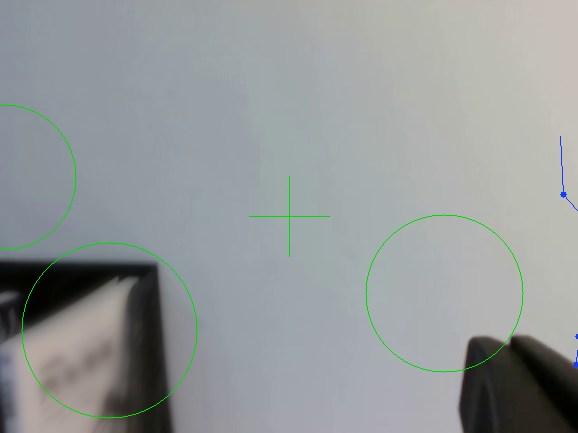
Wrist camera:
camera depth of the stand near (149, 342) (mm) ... 594
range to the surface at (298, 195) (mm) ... 564
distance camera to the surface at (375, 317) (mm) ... 592
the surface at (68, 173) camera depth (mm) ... 584
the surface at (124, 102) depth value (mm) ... 562
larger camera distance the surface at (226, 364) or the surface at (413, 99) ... surface at (226, 364)
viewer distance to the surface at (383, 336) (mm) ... 598
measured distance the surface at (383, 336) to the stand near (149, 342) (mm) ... 254
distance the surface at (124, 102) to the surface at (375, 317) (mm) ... 345
